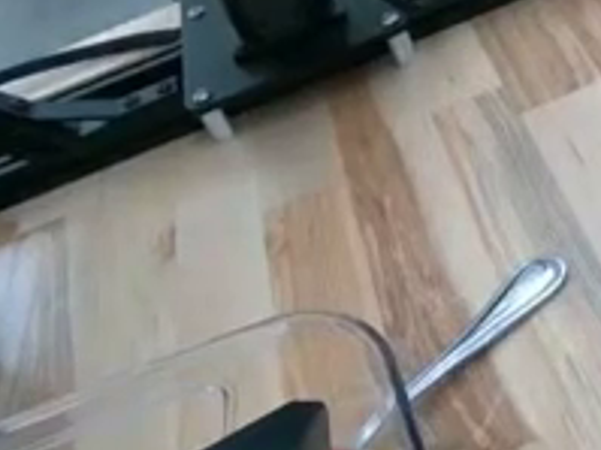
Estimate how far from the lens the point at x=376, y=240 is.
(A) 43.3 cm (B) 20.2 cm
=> A
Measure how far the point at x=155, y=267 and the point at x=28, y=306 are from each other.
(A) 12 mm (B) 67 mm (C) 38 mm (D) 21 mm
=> B
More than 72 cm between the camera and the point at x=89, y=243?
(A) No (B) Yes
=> A
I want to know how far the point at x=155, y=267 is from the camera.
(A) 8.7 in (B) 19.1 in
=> B
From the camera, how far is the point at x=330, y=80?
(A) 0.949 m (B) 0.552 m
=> B
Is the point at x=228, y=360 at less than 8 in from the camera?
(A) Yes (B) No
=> B
